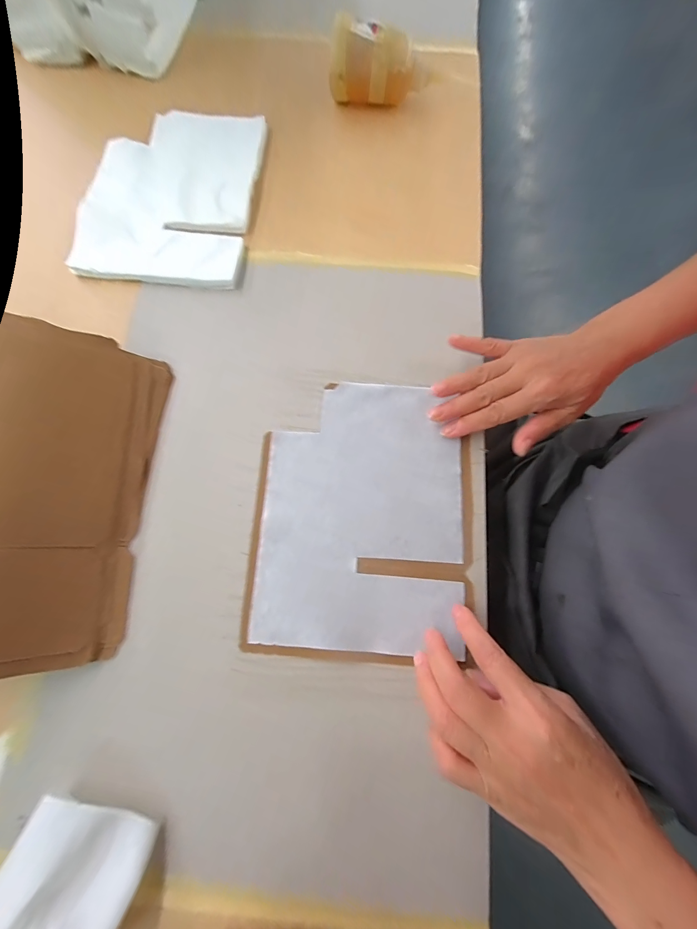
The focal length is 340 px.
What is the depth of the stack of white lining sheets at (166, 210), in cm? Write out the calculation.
Endpoints: (78, 205), (253, 204)
Physical size ≈ 19.9 cm
Apparent size = √((253 - 78)² + (205 - 204)²) = 175 px
Depth = focal length × physical size / apparent size = 340 × 19.9 / 175 = 38.7 cm
